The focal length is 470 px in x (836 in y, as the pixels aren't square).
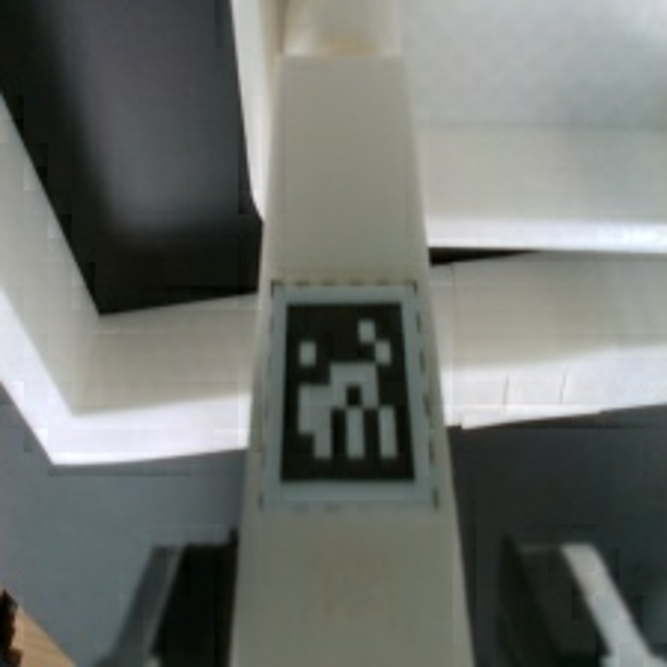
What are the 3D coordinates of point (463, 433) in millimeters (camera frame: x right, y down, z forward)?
(63, 30, 237)

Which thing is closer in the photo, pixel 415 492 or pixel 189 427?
pixel 415 492

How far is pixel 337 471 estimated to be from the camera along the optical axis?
2.83 inches

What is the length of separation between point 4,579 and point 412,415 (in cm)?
36.5

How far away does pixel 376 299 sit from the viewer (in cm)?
8.4

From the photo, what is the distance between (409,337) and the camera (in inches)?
3.20

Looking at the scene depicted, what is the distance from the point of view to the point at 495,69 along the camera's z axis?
0.147 m

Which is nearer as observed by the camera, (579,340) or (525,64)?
(525,64)

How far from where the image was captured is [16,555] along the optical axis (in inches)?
12.31

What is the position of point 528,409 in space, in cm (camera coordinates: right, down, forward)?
(7.2, 1.7, 17.9)

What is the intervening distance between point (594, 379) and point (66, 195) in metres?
0.198

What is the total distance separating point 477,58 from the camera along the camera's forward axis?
0.477ft

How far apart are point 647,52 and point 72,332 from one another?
21.2 centimetres

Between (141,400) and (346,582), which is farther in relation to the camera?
(141,400)

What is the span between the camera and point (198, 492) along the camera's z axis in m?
0.271

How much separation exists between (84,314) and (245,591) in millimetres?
163

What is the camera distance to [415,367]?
0.260 feet

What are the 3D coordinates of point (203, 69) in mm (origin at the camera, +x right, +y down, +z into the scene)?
(-44, -47, 154)

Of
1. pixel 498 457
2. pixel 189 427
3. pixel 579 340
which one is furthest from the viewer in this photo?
pixel 498 457

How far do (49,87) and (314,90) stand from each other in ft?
0.352

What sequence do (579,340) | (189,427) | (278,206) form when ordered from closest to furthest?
(278,206) < (579,340) < (189,427)

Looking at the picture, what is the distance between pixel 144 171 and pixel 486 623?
287 mm

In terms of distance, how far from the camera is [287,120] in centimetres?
10.0
